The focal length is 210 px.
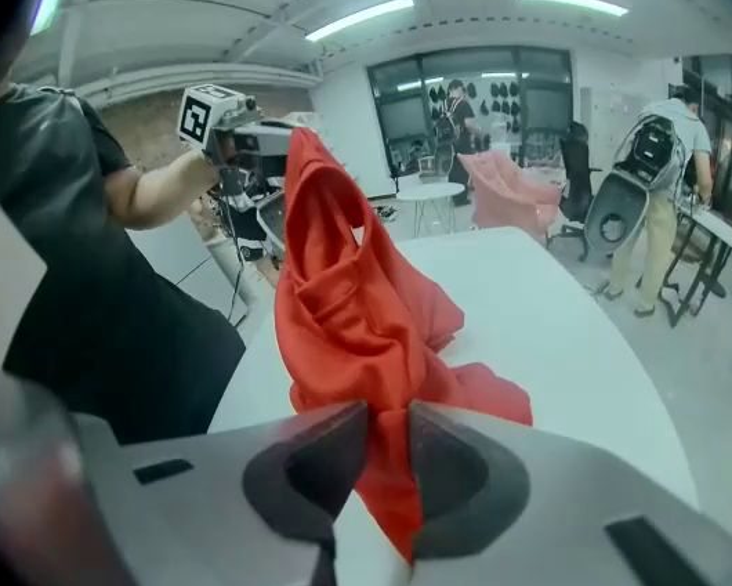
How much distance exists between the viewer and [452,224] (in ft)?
7.703

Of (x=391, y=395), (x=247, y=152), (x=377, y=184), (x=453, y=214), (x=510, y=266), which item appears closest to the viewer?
(x=391, y=395)

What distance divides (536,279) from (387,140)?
4470 millimetres

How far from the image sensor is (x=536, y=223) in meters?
1.135

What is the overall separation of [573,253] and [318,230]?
2282 millimetres

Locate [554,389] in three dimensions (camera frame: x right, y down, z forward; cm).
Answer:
(20.7, 10.6, 16.3)

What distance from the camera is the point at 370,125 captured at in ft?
11.060

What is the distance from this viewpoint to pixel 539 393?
6.60 inches

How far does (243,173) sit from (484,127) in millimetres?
4370

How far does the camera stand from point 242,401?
0.269 meters

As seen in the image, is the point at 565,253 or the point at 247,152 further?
the point at 565,253

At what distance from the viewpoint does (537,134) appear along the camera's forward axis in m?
2.426

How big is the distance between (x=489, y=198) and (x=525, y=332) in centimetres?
150.1

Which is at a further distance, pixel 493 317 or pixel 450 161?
pixel 450 161

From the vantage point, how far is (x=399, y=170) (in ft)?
12.564

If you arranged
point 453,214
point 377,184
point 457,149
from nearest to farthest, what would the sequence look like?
point 453,214
point 457,149
point 377,184

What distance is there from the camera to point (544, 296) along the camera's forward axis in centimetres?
26.2

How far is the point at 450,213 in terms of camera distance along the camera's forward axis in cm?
265.9

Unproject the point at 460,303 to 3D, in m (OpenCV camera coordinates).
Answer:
(0.148, 0.016, 0.306)

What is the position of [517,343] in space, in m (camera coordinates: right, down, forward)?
(0.194, 0.065, 0.223)

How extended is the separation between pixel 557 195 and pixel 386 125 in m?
3.522

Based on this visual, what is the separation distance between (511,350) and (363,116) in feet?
15.056

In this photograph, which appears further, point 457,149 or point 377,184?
point 377,184
